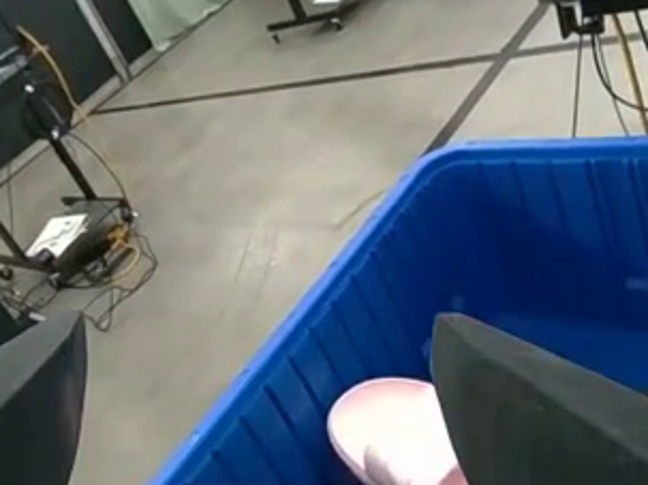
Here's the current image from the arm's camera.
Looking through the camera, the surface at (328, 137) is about 3.20 m away.
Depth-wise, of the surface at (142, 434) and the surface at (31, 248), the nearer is the surface at (142, 434).
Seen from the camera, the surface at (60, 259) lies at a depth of 3.01 m.
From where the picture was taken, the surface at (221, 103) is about 4.11 m away.
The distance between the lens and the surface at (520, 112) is 2.70 m.
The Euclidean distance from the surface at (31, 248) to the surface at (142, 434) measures 1.51 m.
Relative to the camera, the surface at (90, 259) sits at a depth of 3.12 m.
